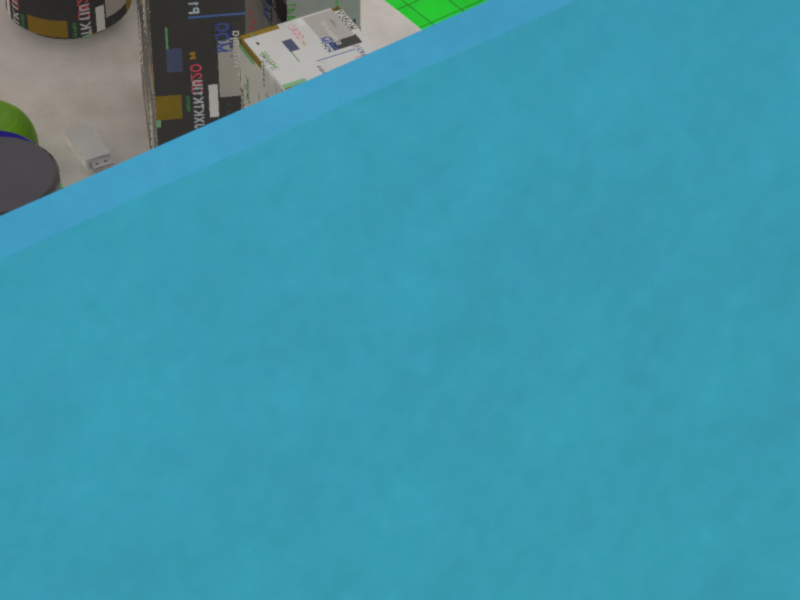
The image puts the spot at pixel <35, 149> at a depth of 1.54 meters.
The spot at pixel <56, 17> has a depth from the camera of 2.13 meters.
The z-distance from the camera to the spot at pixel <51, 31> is 2.14 meters.
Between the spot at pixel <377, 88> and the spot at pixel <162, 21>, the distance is 0.71 meters.
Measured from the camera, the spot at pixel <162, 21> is 1.83 meters away.
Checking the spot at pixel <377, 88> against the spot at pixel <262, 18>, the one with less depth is the spot at pixel <377, 88>.
